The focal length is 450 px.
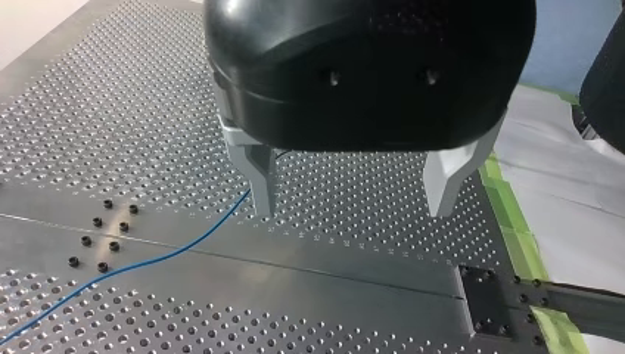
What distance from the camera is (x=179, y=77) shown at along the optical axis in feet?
2.590

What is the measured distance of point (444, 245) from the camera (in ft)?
2.021

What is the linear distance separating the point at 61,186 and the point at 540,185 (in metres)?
0.744

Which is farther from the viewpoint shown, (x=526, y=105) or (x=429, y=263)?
(x=526, y=105)

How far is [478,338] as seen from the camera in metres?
0.514

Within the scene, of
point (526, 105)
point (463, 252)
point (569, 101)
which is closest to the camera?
point (463, 252)

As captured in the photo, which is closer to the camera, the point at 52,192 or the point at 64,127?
the point at 52,192

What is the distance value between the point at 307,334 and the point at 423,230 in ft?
0.800

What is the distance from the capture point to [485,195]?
2.378 feet

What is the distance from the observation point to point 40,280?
1.478 ft

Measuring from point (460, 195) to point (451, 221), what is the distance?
0.074 metres

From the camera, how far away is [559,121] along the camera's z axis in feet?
3.305

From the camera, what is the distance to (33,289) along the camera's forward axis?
44.2cm

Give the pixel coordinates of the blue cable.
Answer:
[158,258]

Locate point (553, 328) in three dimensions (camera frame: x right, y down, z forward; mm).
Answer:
(286, 166, 545)

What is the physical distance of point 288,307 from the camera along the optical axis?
19.27 inches

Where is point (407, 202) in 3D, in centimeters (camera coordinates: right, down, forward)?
(13.4, 1.8, 66.8)

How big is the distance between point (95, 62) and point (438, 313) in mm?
676
